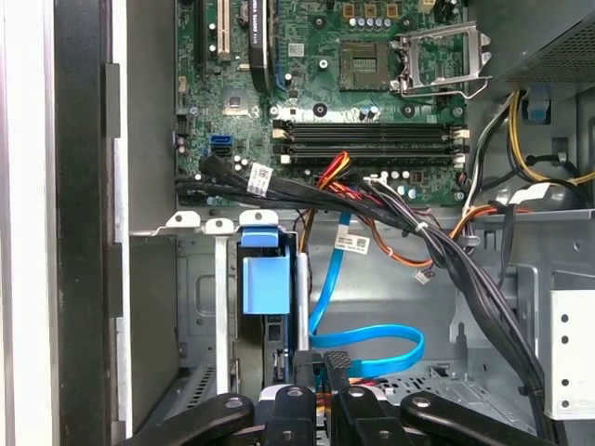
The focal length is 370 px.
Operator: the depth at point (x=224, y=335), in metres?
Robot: 0.170
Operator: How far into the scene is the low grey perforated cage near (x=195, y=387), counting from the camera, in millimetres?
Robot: 265
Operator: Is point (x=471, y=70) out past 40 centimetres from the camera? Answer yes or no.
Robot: no
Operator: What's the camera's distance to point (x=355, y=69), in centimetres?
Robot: 31.0
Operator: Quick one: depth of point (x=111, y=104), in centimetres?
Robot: 15.5
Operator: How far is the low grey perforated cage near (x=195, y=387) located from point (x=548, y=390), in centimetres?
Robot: 21.6
